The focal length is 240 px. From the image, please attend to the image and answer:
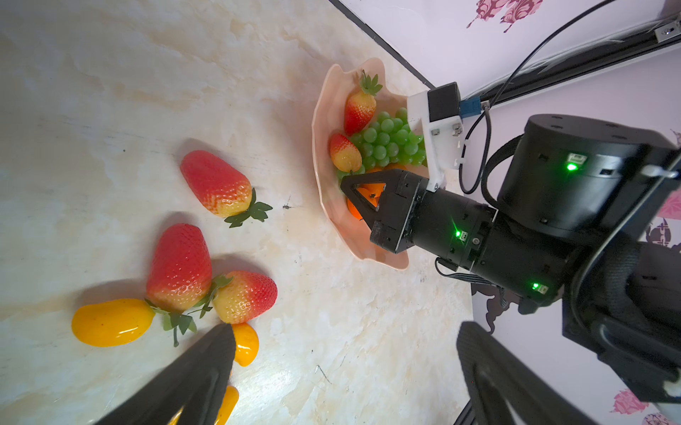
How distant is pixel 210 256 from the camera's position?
0.682 ft

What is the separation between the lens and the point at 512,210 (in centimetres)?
16.9

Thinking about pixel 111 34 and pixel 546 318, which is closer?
pixel 111 34

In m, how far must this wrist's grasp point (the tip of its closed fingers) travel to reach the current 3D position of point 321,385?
0.236

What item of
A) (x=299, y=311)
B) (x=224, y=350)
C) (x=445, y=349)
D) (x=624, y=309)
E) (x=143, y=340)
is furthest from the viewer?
(x=445, y=349)

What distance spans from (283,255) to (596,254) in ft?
0.815

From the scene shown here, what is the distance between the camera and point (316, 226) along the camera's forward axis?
295mm

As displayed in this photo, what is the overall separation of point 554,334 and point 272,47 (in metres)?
0.822

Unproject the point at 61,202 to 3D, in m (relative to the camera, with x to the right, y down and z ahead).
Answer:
(-0.179, -0.001, 0.151)

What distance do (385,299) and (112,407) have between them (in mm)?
313

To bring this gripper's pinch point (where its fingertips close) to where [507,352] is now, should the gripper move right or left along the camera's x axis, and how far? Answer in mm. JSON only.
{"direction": "right", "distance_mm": 51}

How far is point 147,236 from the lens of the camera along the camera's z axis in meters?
0.179

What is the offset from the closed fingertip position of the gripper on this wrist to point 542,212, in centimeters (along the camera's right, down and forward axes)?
(12.8, -4.5, 5.7)

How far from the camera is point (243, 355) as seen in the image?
202mm

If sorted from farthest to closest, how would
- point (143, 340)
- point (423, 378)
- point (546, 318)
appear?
point (546, 318) > point (423, 378) > point (143, 340)

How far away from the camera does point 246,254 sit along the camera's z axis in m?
0.230

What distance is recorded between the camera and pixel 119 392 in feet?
0.530

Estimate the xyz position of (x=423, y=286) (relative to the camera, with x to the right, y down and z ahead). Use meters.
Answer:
(0.159, 0.152, 0.467)

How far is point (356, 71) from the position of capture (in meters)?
0.291

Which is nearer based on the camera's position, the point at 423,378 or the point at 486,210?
the point at 486,210

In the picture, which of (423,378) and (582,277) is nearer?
(582,277)

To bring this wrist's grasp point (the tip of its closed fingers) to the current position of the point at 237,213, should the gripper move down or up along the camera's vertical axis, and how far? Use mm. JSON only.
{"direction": "up", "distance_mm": 43}

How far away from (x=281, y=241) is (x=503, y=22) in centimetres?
60.0

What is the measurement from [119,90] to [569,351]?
2.946 feet

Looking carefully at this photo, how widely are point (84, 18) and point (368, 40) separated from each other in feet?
1.203

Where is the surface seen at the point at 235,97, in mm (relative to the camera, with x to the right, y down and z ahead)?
(-107, -99, 238)

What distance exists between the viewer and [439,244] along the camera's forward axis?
0.205 metres
